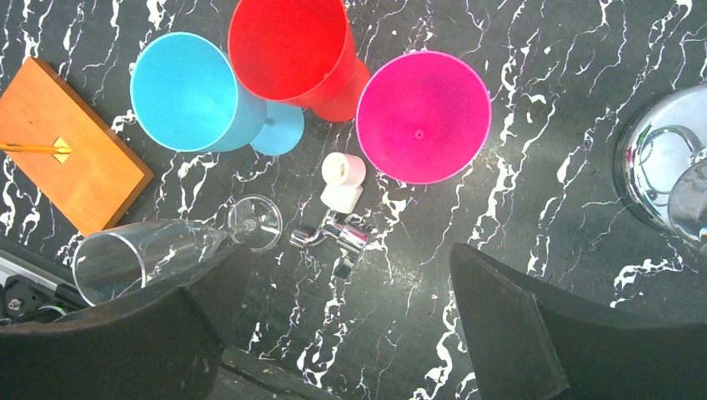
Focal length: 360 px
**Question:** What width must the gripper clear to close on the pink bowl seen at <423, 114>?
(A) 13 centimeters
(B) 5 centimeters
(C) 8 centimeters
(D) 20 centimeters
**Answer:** C

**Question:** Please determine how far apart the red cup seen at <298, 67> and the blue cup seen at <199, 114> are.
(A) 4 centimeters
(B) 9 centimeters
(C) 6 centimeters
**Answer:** B

